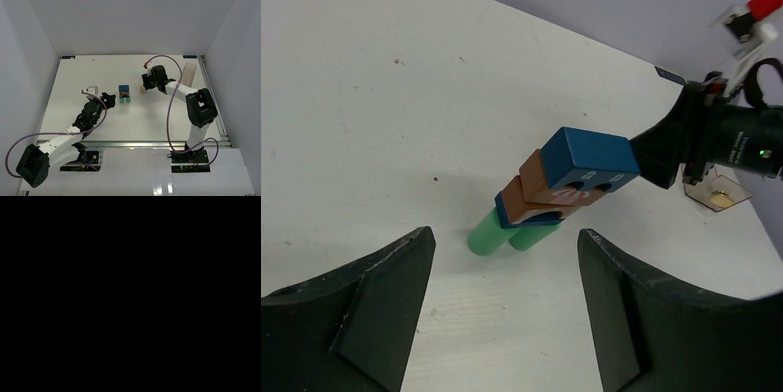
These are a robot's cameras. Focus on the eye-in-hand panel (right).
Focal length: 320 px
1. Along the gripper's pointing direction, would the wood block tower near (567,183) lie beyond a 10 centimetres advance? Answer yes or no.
no
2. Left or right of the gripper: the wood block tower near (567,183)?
right
